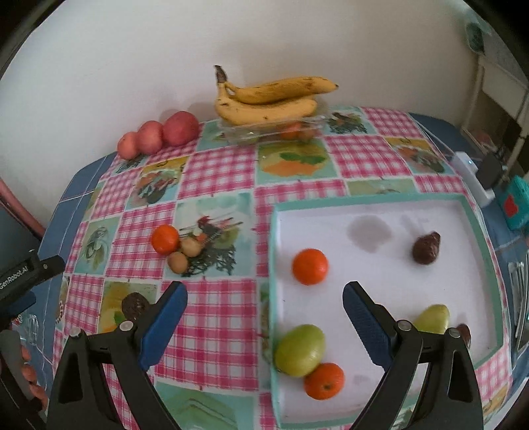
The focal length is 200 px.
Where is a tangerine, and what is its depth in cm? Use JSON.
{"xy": [309, 265], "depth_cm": 18.0}
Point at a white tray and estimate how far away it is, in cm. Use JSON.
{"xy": [344, 227], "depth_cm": 22.4}
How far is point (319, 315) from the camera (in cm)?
18.0
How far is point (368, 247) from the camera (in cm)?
20.7
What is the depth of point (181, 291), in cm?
10.1
